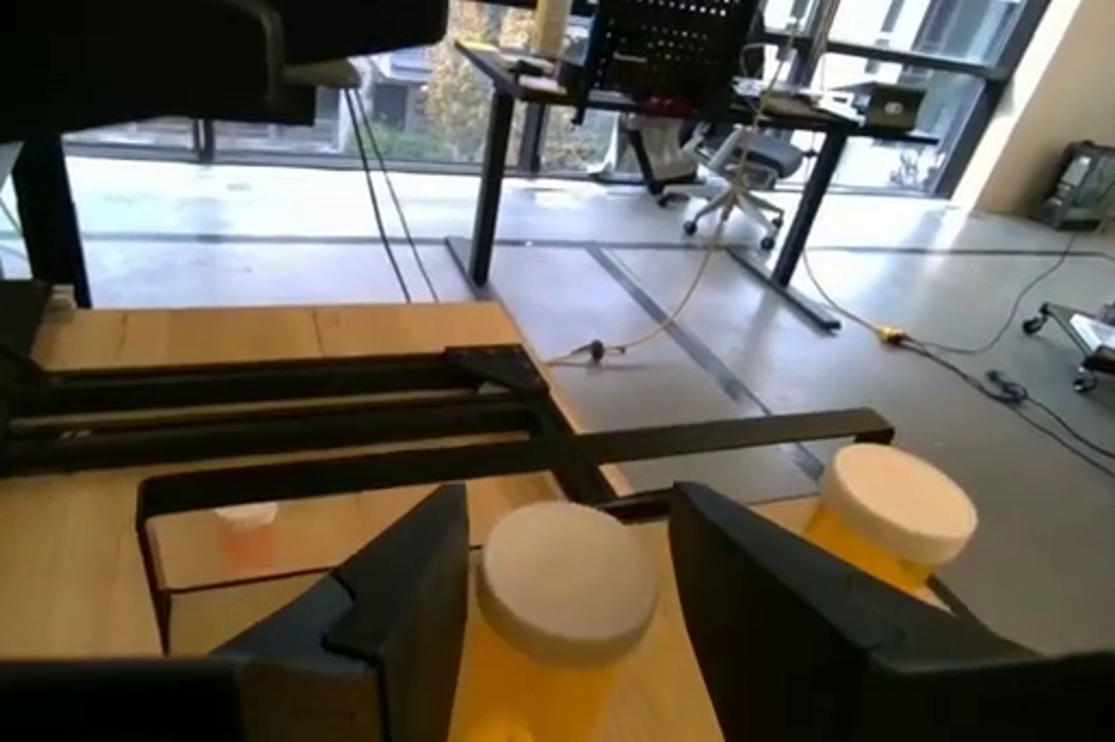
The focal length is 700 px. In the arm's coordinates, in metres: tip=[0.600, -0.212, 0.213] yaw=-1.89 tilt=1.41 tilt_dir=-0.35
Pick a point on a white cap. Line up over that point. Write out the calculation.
White cap: at (893, 496)
Going straight down, the gripper lands: below the picture
Gap right in the picture ~ 0.060 m
Gap up in the picture ~ 0.016 m
Picture right, in the arm's axes = (cos(yaw), sin(yaw)) = (cos(-1.89), sin(-1.89)) = (-0.314, -0.949)
Picture up, in the arm's axes = (-sin(yaw), cos(yaw)) = (0.949, -0.314)
Move = gap right * picture right + gap up * picture up = 0.060 * (-0.314, -0.949) + 0.016 * (0.949, -0.314) = (-0.004, -0.062) m
New position = tip + move = (0.600, -0.212) + (-0.004, -0.062) = (0.596, -0.274) m
Length of the move = sqrt((-0.004)**2 + (-0.062)**2) = 0.062 m
Lined up to begin with (within 0.02 m)? 0.062 >= 0.02, so no
